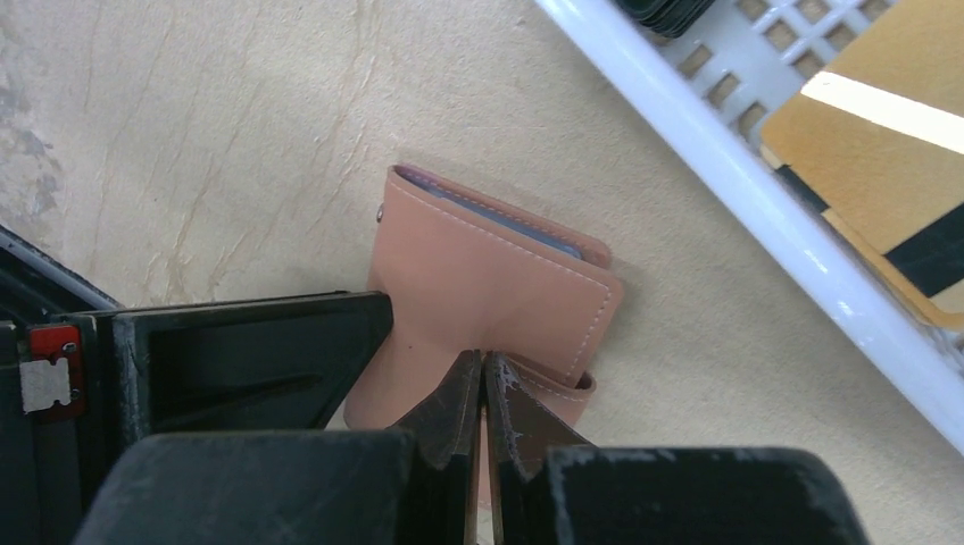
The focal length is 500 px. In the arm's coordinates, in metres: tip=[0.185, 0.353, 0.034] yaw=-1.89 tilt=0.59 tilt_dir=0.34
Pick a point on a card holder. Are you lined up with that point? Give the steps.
Card holder: pixel (487, 288)
Going straight down, the gripper lands at: (513, 331)
Error right in the picture ≈ -0.002 m
Error up in the picture ≈ 0.022 m
Picture right, in the arm's axes = (cos(yaw), sin(yaw)) = (cos(-1.89), sin(-1.89)) = (-0.314, -0.949)
Picture up, in the arm's axes = (-sin(yaw), cos(yaw)) = (0.949, -0.314)
Move = error right × picture right + error up × picture up = -0.002 × (-0.314, -0.949) + 0.022 × (0.949, -0.314) = (0.022, -0.005) m
Goal = tip + move = (0.185, 0.353) + (0.022, -0.005) = (0.207, 0.348) m
Distance to move = √(0.022² + (-0.005)²) = 0.023 m
Lined up (within 0.02 m)? 0.023 ≥ 0.02, so no
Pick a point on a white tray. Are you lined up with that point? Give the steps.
White tray: pixel (704, 110)
Going straight down, the gripper lands at: (513, 331)
Error right in the picture ≈ 0.050 m
Error up in the picture ≈ 0.074 m
Picture right, in the arm's axes = (cos(yaw), sin(yaw)) = (cos(-1.89), sin(-1.89)) = (-0.314, -0.949)
Picture up, in the arm's axes = (-sin(yaw), cos(yaw)) = (0.949, -0.314)
Move = error right × picture right + error up × picture up = 0.050 × (-0.314, -0.949) + 0.074 × (0.949, -0.314) = (0.055, -0.071) m
Goal = tip + move = (0.185, 0.353) + (0.055, -0.071) = (0.240, 0.282) m
Distance to move = √(0.055² + (-0.071)²) = 0.090 m
Lined up (within 0.02 m)? 0.090 ≥ 0.02, so no
